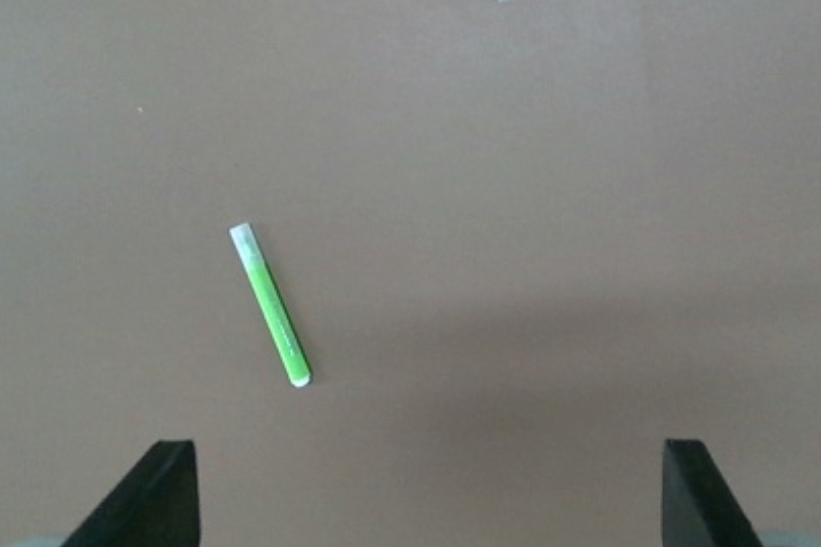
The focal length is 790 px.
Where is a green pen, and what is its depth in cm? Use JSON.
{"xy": [242, 236], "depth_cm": 60.5}
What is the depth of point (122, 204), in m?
0.62
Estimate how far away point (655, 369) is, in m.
0.58
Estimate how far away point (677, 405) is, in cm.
58.2
